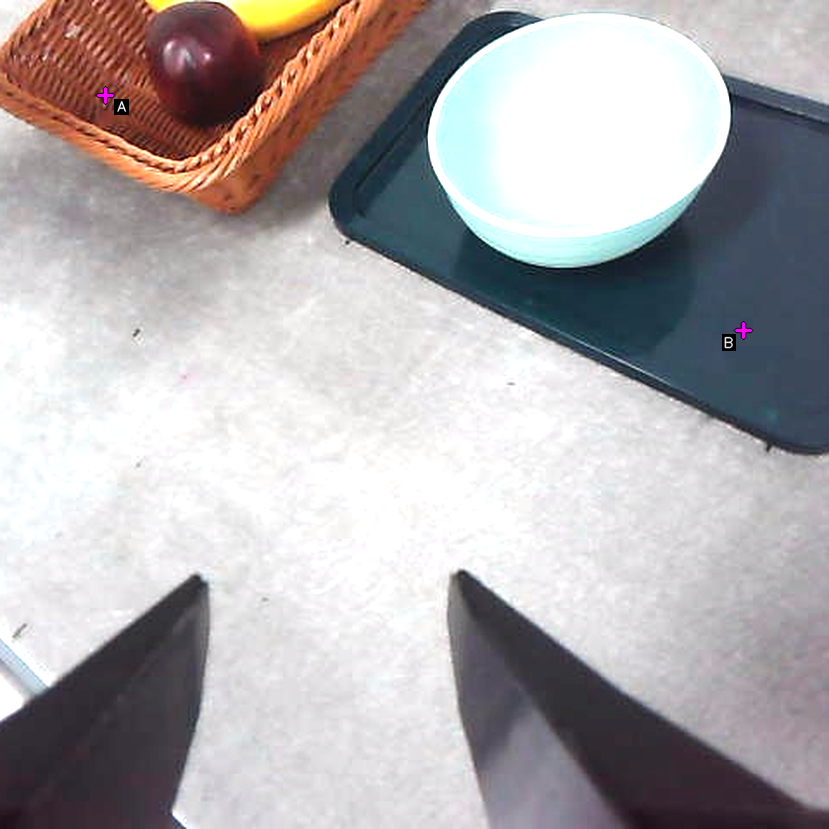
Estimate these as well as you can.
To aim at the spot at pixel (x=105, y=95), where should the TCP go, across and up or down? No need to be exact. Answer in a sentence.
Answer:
The move is 5 inches to the left and 3 inches up.
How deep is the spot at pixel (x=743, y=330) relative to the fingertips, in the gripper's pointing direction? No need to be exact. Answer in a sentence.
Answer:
That'd be 8 inches.
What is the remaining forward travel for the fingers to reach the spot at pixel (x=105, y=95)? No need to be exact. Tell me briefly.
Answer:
Approx. 16 inches.
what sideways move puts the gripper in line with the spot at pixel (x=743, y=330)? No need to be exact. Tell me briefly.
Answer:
Should be 7 inches to the right.
